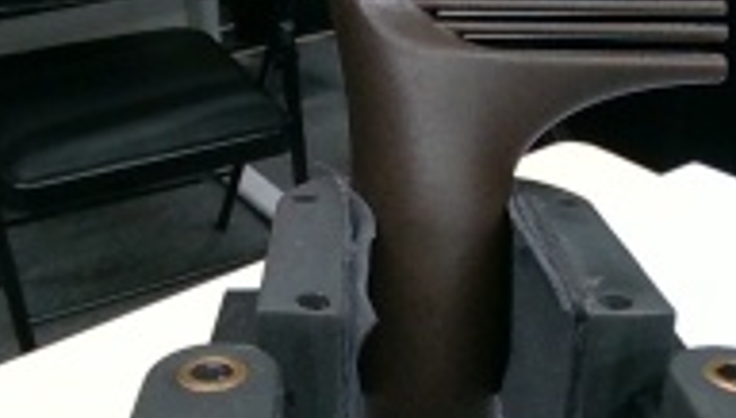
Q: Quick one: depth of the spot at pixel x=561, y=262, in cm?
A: 8.8 cm
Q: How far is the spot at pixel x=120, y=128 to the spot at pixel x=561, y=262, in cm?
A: 105.0 cm
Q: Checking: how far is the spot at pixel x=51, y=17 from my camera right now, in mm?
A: 1552 mm
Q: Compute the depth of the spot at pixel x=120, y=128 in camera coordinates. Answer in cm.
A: 107.6 cm
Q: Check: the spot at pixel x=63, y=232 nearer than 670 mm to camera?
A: no
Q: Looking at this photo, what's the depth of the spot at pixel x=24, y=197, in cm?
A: 100.4 cm
